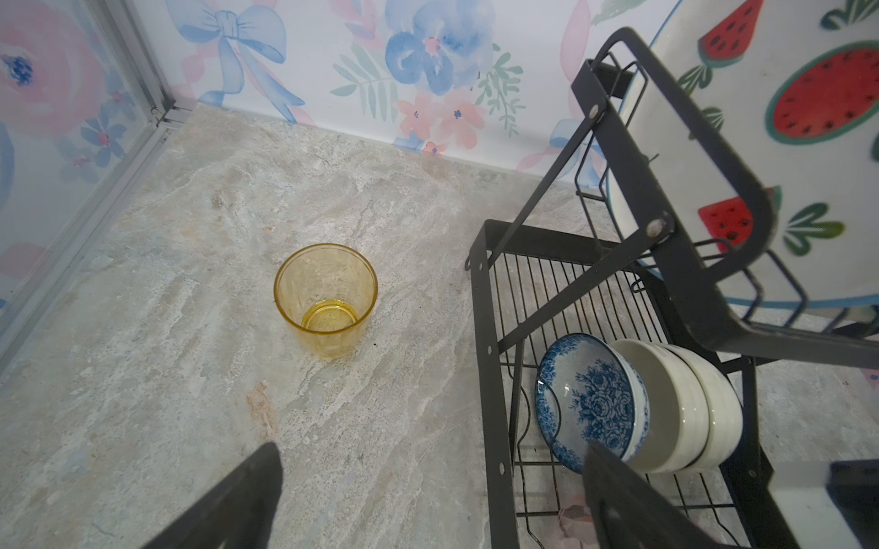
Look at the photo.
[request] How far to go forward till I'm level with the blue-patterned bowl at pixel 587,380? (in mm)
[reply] 186 mm
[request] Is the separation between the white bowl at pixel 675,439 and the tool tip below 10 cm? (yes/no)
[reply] no
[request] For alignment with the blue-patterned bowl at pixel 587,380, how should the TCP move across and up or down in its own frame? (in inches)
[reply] right by 6.6 in / down by 5.8 in
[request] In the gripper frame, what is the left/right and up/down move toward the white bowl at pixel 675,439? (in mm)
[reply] right by 200 mm / down by 131 mm
